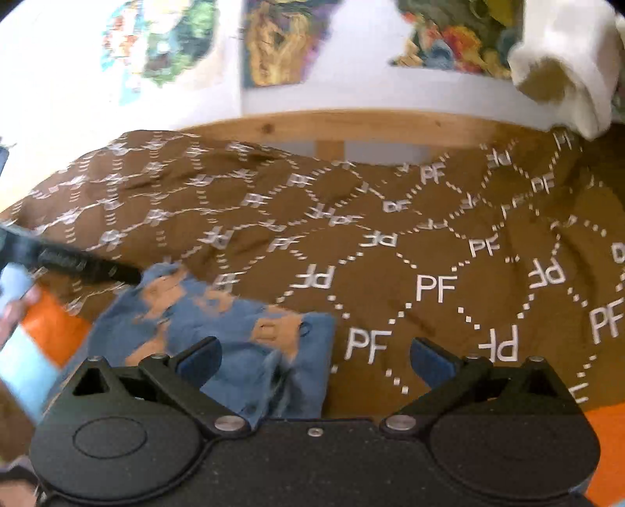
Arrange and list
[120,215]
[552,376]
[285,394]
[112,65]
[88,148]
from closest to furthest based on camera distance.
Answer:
[552,376] < [285,394] < [120,215] < [112,65] < [88,148]

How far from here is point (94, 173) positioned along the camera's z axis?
36.2 centimetres

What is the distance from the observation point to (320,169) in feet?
1.399

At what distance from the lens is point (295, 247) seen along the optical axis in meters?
0.291

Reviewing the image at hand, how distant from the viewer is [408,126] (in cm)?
40.0

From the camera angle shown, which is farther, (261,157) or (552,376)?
(261,157)

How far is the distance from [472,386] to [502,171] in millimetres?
328

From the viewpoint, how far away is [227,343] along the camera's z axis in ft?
0.637

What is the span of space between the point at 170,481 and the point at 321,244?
25.9 centimetres

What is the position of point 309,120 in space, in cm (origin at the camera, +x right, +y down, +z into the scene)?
(-1.2, -24.7, 44.3)

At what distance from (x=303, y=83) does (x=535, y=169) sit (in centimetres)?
42.3

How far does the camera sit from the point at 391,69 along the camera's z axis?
0.414m

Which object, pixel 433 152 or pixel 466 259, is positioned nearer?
pixel 466 259

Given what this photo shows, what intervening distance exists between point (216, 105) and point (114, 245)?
39.3cm

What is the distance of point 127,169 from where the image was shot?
15.61 inches

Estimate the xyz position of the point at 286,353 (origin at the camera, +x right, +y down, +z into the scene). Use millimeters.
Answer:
(-21, 57, 191)

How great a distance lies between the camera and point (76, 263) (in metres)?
0.157

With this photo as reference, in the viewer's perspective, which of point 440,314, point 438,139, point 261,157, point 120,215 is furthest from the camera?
point 261,157

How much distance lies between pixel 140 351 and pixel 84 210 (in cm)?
28.3

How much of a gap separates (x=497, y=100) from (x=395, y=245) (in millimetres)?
388

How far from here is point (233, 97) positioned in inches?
20.26

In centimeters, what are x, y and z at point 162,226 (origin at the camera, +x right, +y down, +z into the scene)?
(-19.9, -5.4, 33.5)

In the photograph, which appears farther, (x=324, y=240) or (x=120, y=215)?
(x=120, y=215)
